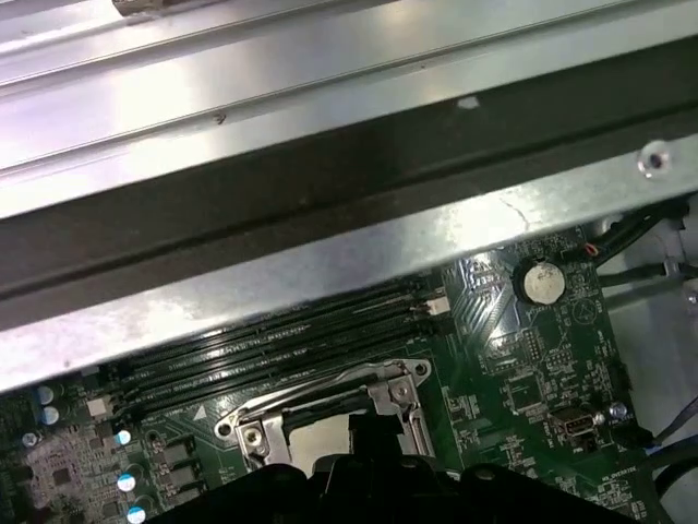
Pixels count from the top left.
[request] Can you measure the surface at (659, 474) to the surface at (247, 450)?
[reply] ~8.3 inches
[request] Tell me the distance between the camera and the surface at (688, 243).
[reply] It's roughly 9.0 inches from the lens.
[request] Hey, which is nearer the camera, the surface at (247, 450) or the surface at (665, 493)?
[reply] The surface at (247, 450) is the nearer one.
